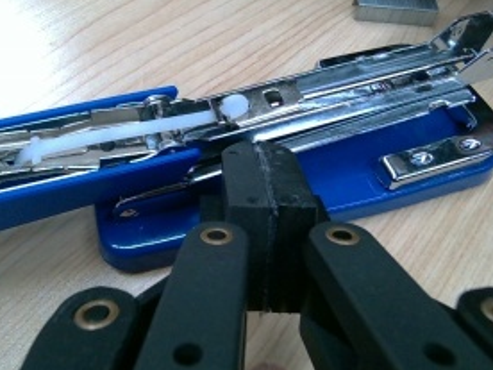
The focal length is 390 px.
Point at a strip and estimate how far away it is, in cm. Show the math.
Pixel: (395, 8)
Endpoints: (352, 4), (438, 11)
Apparent span = sqrt((438 - 352)^2 + (11 - 4)^2) = 86 px
Actual span ≈ 3.7 cm
Depth = focal length * actual span / apparent span = 390 * 3.7 / 86 = 16.8 cm
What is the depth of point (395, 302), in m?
0.054
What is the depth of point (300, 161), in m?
0.119
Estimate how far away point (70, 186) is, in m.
0.090
